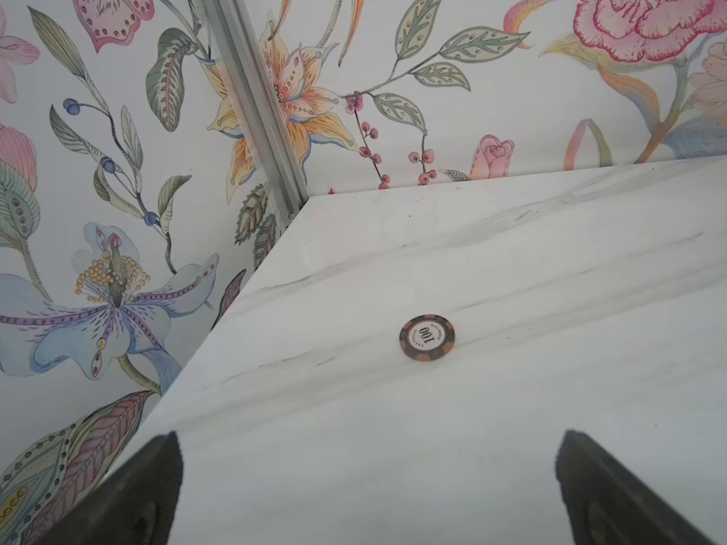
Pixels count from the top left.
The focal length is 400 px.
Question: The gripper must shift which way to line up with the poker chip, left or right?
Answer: Right

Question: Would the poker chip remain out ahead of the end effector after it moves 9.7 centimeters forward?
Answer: Yes

